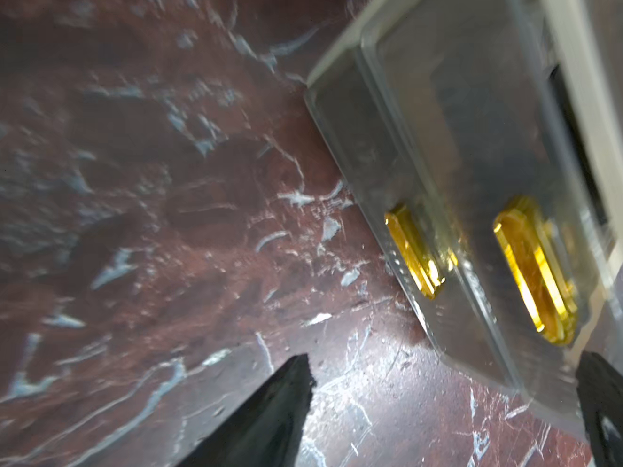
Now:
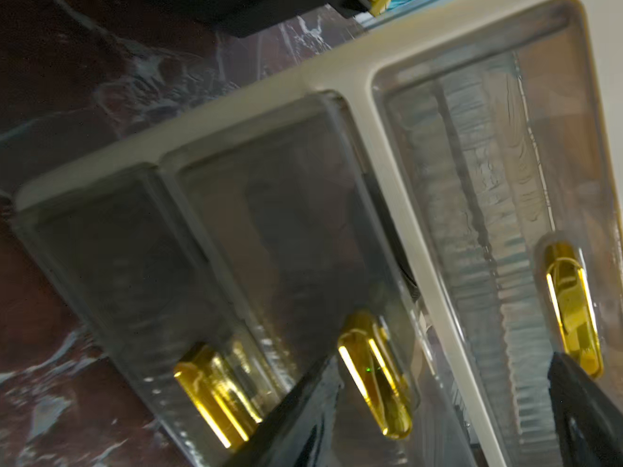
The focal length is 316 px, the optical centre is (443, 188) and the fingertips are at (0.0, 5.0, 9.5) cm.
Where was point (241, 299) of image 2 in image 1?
[424, 173]
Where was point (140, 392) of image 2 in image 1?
[374, 232]
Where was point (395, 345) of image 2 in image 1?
[563, 248]
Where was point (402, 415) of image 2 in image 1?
[559, 319]
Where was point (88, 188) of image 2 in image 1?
[331, 69]
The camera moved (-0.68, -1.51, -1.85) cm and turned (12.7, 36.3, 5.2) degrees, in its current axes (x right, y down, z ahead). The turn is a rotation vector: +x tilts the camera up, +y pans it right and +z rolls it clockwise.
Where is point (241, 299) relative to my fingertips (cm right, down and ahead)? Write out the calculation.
In image 1: (424, 173)
Lens distortion: small
With the camera's turn undone = (424, 173) rotated by (-12.7, -36.3, -5.2) degrees = (179, 266)
Shift in x = 179 - 241 = -62 px
Pixels from centre = 179 - 443 = -264 px
Depth = (focal length · move right - pixels from centre · move ahead) / shift = (316 · (-0.68) - (-264) · (-1.85)) / (-62) = (-214.88 - 488.4) / (-62) = -703.28 / (-62) = 11.3 cm
Right of the camera ≈ -7.2 cm
Down from the camera ≈ 3.7 cm
Offset = (right, down, depth) - fingertips = (-7.2, 3.7, 11.3) - (0.0, 5.0, 9.5) = (-7.2, -1.3, 1.8) cm
Between the fingers? no
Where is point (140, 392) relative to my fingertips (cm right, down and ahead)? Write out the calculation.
In image 1: (374, 232)
Lens distortion: small
With the camera's turn undone = (374, 232) rotated by (-12.7, -36.3, -5.2) degrees = (76, 375)
Shift in x = 76 - 140 = -64 px
Pixels from centre = 76 - 443 = -367 px
Depth = (focal length · move right - pixels from centre · move ahead) / shift = (316 · (-0.68) - (-367) · (-1.85)) / (-64) = (-214.88 - 678.95) / (-64) = -893.83 / (-64) = 14.0 cm
Right of the camera ≈ -13.5 cm
Down from the camera ≈ 8.5 cm
Offset = (right, down, depth) - fingertips = (-13.5, 8.5, 14.0) - (0.0, 5.0, 9.5) = (-13.5, 3.5, 4.5) cm
Between the fingers? no
